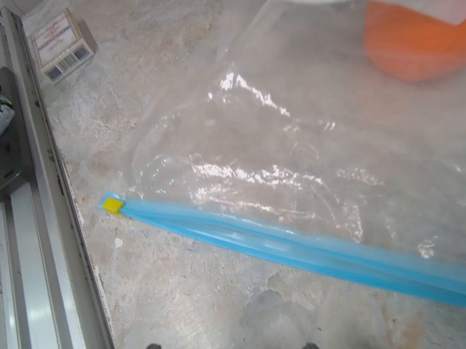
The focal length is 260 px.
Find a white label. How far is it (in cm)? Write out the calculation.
Position in the image: (56, 37)
Endpoints: (37, 53), (72, 25)
Size in pixels = sqrt((72 - 37)^2 + (53 - 25)^2) = 45 px
True size ≈ 5.3 cm
Distance = focal length * true size / size in pixels = 260 * 5.3 / 45 = 30.6 cm
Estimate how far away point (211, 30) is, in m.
0.259
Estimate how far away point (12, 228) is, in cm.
22.9
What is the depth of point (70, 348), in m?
0.167
